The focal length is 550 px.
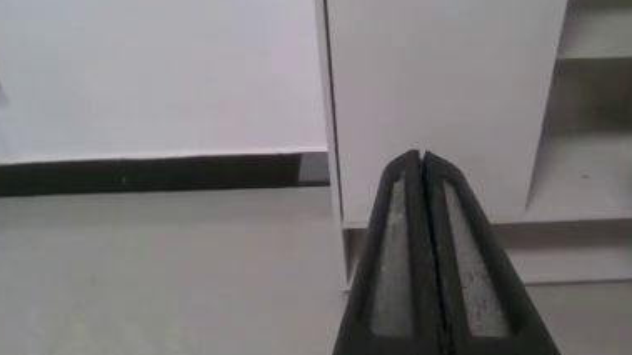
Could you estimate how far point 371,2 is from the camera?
0.441 metres

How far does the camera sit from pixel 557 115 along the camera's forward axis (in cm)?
70.4

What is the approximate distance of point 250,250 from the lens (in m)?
0.734

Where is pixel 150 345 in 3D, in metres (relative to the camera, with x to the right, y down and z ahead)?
(-0.188, 0.193, 0.636)

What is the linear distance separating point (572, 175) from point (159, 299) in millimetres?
525

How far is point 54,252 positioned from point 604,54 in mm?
715

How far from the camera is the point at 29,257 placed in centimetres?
75.8

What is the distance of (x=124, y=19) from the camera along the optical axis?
69.4cm

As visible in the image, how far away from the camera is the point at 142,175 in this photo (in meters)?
0.819

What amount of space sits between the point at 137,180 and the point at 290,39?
317 mm

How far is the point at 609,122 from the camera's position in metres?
0.687

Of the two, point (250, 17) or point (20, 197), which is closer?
point (250, 17)

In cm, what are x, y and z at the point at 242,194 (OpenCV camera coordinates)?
(-10.7, 2.5, 81.8)

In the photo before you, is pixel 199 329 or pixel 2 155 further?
pixel 2 155

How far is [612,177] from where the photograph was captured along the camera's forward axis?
61.3 centimetres

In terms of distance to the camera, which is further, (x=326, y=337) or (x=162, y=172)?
(x=162, y=172)

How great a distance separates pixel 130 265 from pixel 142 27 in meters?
0.303

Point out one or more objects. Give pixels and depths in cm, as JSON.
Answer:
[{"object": "cabinet", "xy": [447, 37], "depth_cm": 45.7}]
